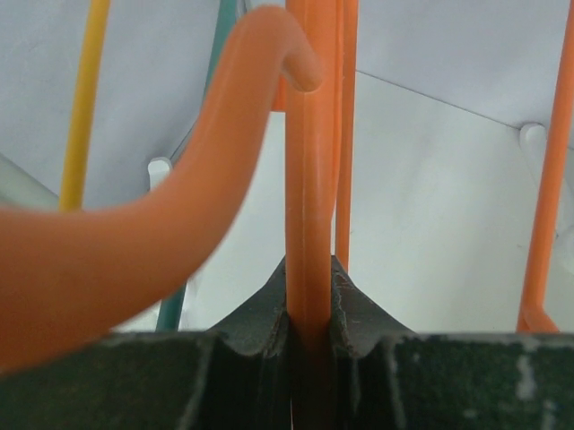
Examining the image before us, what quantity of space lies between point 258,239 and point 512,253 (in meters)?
0.331

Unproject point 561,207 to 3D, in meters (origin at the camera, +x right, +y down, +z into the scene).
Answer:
(0.360, -0.010, 0.475)

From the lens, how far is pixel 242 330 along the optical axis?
7.9 centimetres

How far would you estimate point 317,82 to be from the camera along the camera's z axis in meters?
0.079

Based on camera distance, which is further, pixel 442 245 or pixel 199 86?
pixel 199 86

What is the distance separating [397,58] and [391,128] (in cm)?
9.8

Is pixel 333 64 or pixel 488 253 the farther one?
pixel 488 253

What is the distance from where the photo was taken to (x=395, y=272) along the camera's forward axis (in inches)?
18.96

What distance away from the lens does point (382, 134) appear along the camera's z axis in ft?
1.822

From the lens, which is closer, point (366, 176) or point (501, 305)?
point (501, 305)

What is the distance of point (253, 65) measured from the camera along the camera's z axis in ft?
0.204

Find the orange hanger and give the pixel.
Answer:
(308, 161)

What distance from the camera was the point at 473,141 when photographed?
1.762 ft

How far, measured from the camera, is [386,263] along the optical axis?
0.487 meters

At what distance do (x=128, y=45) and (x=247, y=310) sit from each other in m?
0.464

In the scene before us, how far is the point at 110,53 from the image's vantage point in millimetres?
443

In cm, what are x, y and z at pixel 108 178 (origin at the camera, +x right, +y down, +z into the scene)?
(-23.2, -4.7, 51.9)

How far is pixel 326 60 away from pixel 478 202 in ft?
1.618
